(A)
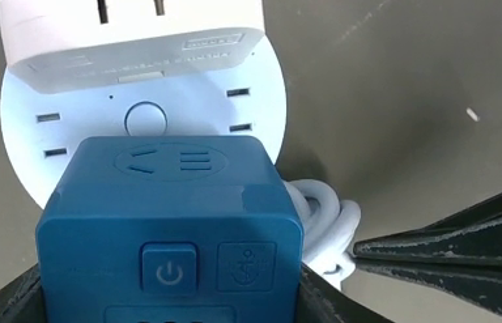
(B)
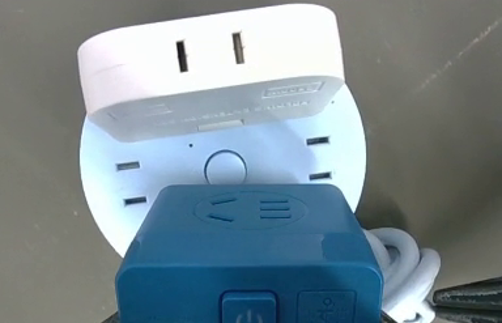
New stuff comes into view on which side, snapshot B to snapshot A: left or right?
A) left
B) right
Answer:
B
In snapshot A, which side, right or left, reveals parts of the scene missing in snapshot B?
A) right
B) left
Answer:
A
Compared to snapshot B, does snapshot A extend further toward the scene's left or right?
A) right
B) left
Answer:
A
